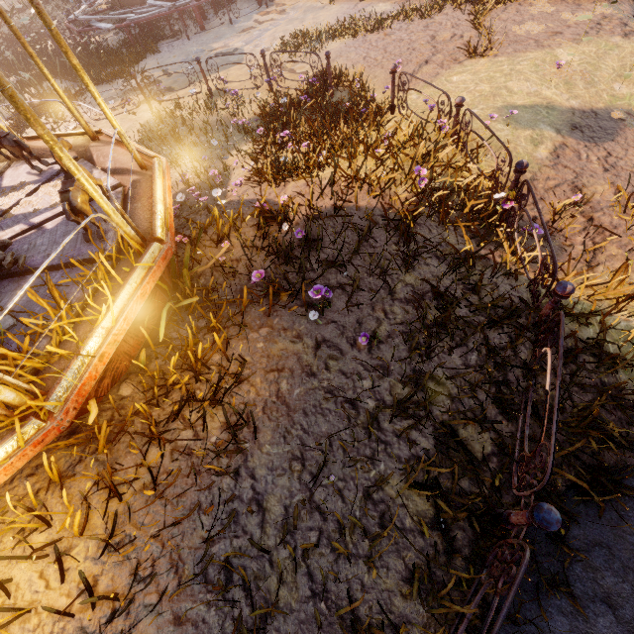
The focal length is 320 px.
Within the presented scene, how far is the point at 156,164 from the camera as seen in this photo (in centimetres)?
468

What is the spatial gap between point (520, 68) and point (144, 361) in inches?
381

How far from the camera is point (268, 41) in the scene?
1158 cm

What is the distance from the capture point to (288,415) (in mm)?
3352

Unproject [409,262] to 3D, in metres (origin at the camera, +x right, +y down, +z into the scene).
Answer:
(1.09, -0.65, 3.73)

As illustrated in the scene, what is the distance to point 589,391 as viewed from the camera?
3.26 meters

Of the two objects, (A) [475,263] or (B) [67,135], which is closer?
(A) [475,263]

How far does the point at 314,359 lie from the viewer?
3.69 meters

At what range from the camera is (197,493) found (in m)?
2.90

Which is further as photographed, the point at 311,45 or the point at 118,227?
the point at 311,45

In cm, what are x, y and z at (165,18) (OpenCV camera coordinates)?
(-741, -1464, 1554)

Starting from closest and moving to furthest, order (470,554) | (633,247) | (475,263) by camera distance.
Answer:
(470,554)
(475,263)
(633,247)

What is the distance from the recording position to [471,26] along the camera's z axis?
29.6 ft

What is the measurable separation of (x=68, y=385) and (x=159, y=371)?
104 cm

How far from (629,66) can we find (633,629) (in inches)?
395

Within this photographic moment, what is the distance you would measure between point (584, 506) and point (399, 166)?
15.9 feet

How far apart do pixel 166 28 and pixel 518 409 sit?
76.8 ft

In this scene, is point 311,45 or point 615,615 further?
point 311,45

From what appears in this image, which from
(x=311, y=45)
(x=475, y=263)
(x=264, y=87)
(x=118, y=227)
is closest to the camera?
(x=118, y=227)

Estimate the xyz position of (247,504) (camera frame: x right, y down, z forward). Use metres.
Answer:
(-0.63, 1.68, 2.84)

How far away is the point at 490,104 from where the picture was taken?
6535mm

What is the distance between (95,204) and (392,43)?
9.75 meters

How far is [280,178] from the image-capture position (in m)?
6.22
